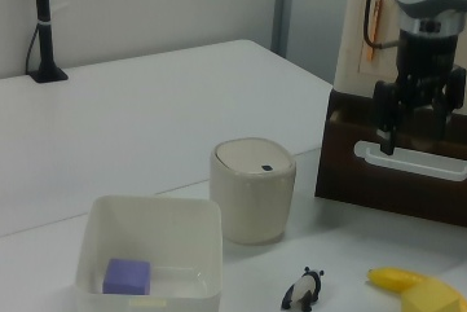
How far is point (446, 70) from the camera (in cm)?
101.9
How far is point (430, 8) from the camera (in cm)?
83.9
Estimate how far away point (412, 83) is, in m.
1.034
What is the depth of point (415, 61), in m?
1.009
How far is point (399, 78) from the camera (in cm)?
103.8
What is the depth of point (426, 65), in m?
1.007
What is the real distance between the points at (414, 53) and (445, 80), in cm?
8.4
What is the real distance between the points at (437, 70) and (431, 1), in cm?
19.0
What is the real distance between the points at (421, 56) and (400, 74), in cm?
4.1
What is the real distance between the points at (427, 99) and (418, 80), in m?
0.037
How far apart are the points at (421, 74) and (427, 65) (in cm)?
1.4
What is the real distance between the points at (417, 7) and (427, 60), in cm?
16.0
